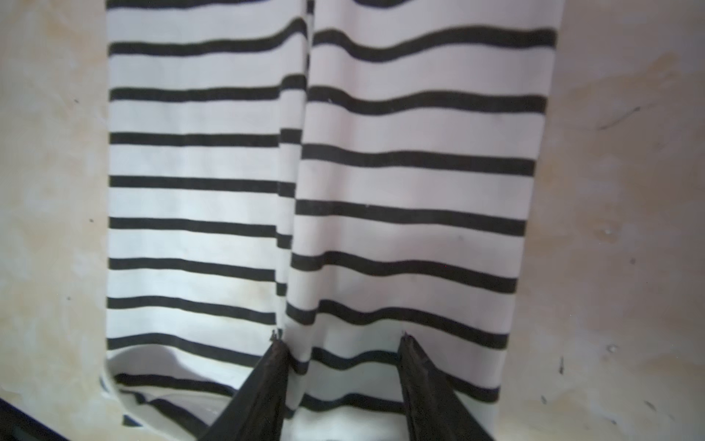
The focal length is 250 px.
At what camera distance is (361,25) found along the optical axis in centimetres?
8.8

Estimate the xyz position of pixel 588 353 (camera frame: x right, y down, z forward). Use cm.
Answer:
(8.9, 4.9, 8.9)

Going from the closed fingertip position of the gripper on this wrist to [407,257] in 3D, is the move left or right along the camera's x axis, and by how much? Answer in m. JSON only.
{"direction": "right", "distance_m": 0.026}

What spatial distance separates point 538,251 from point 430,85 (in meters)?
0.069

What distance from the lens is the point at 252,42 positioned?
0.098 m

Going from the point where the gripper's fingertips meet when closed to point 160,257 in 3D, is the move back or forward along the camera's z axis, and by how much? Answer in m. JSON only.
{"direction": "forward", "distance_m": 0.022}

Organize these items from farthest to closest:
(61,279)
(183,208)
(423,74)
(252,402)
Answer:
(61,279), (183,208), (423,74), (252,402)

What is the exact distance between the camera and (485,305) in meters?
0.091

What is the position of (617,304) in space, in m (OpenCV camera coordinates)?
(0.096, 0.031, 0.087)

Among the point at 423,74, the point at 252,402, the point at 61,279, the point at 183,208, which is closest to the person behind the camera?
the point at 252,402

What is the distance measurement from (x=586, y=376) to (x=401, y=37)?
0.133 m

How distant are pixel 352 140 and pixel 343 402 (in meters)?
0.102

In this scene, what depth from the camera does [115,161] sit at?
118 millimetres

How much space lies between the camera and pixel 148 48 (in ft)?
0.358

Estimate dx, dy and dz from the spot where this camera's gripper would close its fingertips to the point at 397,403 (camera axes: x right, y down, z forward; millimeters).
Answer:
(24, 24, 7)

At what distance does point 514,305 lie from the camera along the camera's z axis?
0.090m

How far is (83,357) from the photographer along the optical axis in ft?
0.468

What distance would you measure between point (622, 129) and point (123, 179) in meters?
0.201

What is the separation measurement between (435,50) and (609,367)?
4.82 inches

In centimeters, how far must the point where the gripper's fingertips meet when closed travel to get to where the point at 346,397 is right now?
2.7

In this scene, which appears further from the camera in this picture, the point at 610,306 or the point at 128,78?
the point at 128,78

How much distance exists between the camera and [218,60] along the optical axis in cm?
10.2

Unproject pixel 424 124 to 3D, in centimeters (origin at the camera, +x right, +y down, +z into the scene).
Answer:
(2.9, -2.9, 8.9)

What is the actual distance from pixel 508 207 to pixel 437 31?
62 mm

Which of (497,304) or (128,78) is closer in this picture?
(497,304)

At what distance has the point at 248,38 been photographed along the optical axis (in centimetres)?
9.8

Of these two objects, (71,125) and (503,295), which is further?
(71,125)
